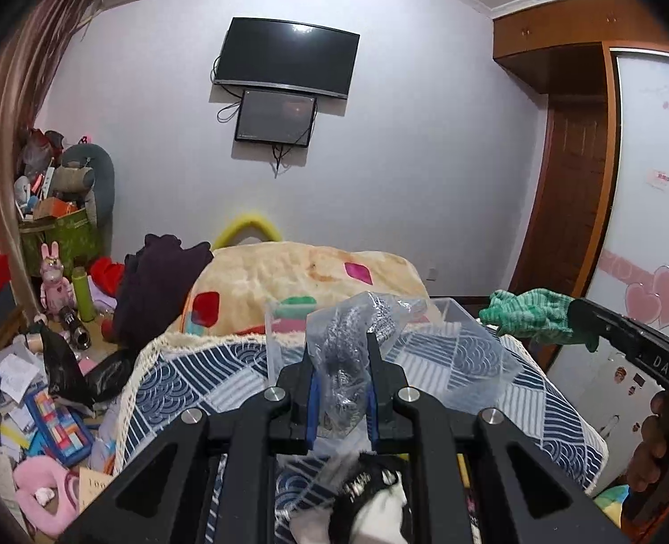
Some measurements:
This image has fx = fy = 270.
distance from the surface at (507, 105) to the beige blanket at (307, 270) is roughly 7 ft
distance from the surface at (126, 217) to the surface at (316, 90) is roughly 4 ft
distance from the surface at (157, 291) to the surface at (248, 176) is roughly 3 ft
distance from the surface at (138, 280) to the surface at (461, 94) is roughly 7 ft
